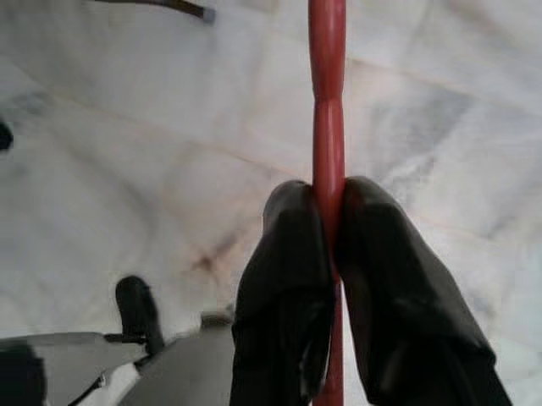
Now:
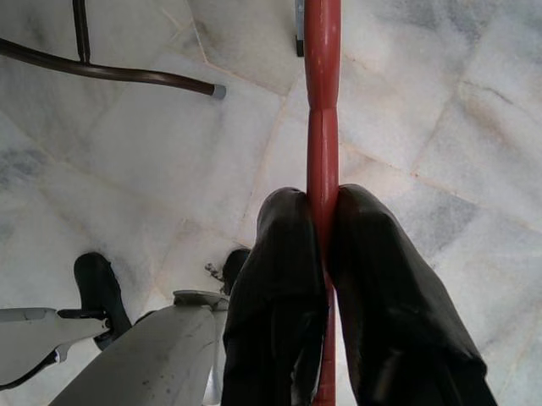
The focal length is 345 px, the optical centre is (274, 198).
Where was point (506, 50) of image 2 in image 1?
out of view
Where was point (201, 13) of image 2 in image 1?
out of view
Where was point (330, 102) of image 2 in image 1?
on the gripper
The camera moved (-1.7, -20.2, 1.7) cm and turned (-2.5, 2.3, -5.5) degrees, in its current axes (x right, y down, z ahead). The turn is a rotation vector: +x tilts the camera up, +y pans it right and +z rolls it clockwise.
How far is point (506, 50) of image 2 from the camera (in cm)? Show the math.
Same point in image 1: out of view, so can't triangulate
Depth by eye: about 64.5 cm
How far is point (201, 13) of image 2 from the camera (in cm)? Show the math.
Same point in image 1: out of view, so can't triangulate
Depth by eye: about 65.3 cm
